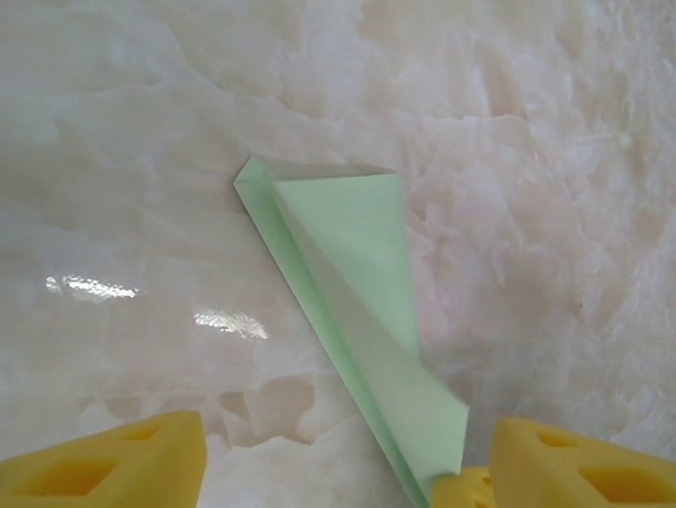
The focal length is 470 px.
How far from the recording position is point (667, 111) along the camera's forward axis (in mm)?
363

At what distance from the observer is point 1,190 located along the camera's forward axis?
129 millimetres

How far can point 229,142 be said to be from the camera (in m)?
0.17

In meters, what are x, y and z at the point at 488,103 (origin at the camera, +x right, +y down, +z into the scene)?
(0.078, -0.079, 0.242)

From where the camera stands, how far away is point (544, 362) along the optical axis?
27.8cm

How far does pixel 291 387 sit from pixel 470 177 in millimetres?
136

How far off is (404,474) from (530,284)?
0.424 feet

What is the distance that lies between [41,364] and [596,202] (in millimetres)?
318

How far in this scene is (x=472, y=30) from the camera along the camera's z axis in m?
0.23

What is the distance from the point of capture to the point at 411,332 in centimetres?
21.5

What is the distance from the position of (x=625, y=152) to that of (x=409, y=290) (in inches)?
8.87

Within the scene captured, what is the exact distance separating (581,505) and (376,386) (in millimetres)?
140

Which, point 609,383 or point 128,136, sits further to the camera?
point 609,383

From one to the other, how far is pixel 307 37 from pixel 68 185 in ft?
0.34

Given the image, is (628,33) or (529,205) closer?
(529,205)

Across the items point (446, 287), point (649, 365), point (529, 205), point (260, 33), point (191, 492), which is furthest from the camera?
point (649, 365)

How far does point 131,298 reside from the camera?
14.9 centimetres

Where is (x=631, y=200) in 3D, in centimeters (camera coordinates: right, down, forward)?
(21.7, -3.9, 33.6)

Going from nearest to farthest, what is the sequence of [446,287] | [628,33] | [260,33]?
[260,33], [446,287], [628,33]

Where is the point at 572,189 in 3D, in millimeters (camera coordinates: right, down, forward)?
(148, -41, 290)

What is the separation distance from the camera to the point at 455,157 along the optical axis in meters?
0.23

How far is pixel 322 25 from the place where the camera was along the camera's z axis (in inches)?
7.29

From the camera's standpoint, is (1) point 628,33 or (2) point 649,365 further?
(2) point 649,365
